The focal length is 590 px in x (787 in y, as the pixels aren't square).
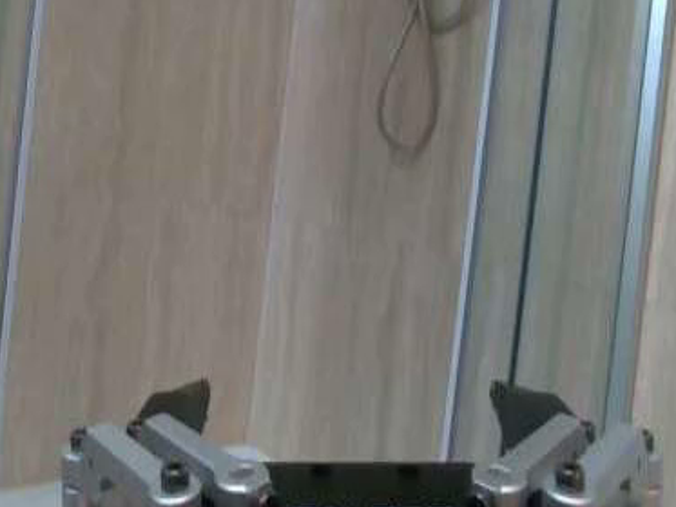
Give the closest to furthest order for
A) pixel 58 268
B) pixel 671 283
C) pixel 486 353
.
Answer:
pixel 486 353 → pixel 671 283 → pixel 58 268

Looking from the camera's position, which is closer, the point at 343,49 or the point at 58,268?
the point at 58,268

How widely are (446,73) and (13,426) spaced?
3.231ft

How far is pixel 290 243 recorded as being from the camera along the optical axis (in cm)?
146.2

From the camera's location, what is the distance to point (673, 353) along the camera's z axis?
935 mm

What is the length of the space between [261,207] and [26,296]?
23.18 inches

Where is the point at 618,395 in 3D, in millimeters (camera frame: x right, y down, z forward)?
(451, 170, 979)

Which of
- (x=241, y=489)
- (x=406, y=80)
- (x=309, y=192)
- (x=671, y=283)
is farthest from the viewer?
(x=309, y=192)

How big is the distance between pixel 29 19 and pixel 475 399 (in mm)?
583

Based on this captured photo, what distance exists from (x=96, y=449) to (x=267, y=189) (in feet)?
4.54

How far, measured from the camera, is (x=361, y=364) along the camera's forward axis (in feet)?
4.29

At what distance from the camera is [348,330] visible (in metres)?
1.33

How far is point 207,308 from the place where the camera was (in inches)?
55.99

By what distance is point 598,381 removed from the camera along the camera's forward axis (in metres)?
0.99

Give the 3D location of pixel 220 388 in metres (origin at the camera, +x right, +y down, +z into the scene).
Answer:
(-0.289, 0.245, 1.458)

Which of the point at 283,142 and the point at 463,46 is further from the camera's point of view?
the point at 283,142

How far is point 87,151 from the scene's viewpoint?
3.814 feet

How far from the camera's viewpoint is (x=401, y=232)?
126.6 centimetres

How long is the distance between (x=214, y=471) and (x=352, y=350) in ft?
3.91

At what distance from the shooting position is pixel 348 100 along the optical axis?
1.38 m

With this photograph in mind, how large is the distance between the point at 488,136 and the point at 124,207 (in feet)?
2.79

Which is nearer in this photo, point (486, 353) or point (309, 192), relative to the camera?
point (486, 353)

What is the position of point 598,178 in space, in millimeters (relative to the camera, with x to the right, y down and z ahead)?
(436, -96, 1002)
